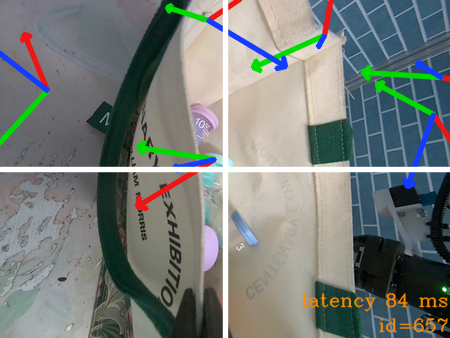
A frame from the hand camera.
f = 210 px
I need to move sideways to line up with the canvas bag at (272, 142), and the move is 8.5 cm to the right.
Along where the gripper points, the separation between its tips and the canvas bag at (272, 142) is 17.8 cm.
